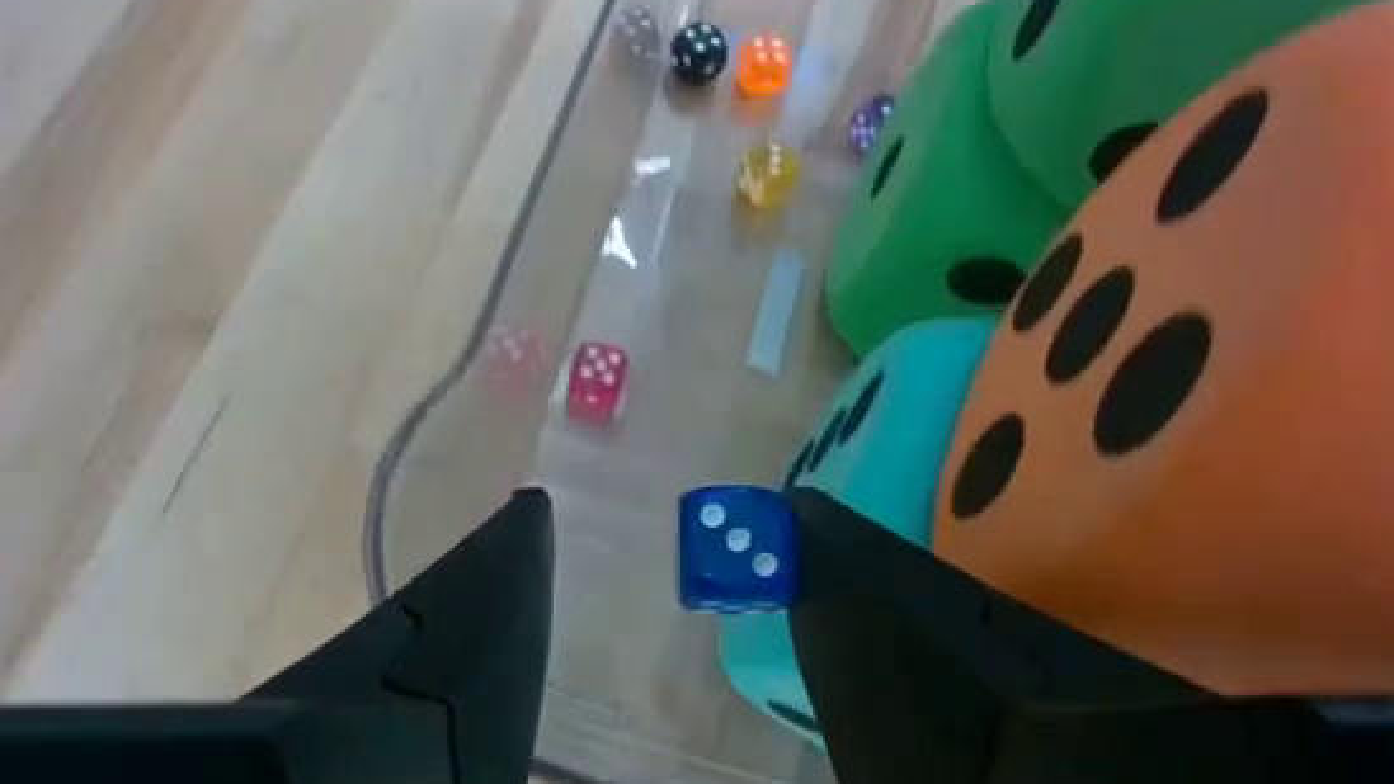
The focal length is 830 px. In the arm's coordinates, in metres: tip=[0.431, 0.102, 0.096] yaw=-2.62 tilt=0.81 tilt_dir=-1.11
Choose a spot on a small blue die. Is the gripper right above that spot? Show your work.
Small blue die: at (735, 549)
Going straight down, the gripper lands at: (681, 542)
Offset right in the image ≈ 0.004 m
Offset up in the image ≈ -0.006 m
Image right, in the arm's axes = (cos(yaw), sin(yaw)) = (cos(-2.62), sin(-2.62)) = (-0.867, -0.498)
Image up, in the arm's axes = (-sin(yaw), cos(yaw)) = (0.498, -0.867)
Move = offset right · image right + offset up · image up = 0.004 · (-0.867, -0.498) + (-0.006) · (0.498, -0.867) = (-0.006, 0.003) m
Goal = tip + move = (0.431, 0.102) + (-0.006, 0.003) = (0.425, 0.105) m
Length of the move = √((-0.006)² + 0.003²) = 0.007 m
Lined up (within 0.02 m)? 0.007 < 0.02, so yes
